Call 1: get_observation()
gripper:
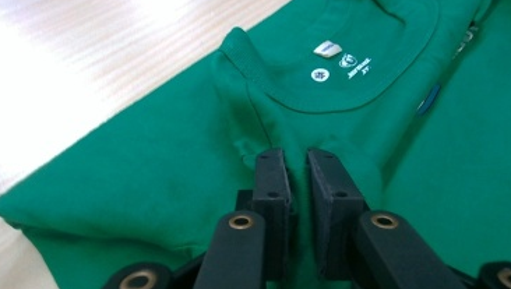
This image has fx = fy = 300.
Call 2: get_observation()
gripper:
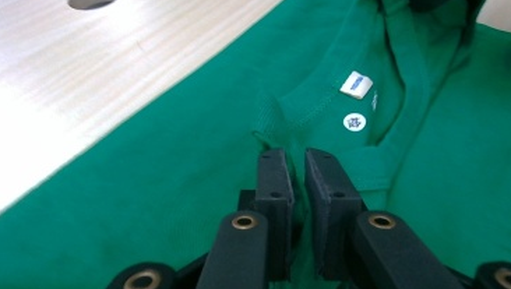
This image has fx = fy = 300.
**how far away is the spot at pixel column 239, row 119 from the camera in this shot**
0.19 metres.

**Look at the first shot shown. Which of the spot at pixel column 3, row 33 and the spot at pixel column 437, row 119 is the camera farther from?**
The spot at pixel column 3, row 33.

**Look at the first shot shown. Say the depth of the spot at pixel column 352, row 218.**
0.08 metres.

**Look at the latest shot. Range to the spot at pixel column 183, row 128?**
0.19 metres.

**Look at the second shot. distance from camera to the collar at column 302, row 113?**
0.14 metres.

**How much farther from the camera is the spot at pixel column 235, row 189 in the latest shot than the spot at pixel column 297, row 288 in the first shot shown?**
0.08 metres.

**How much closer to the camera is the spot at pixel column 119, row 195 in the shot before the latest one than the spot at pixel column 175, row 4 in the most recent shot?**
0.18 metres.

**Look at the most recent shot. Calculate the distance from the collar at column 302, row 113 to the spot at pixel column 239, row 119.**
0.06 metres.

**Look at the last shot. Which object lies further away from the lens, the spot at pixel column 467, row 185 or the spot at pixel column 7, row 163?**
The spot at pixel column 7, row 163.

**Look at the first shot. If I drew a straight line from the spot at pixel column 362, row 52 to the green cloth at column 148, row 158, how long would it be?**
0.14 metres.

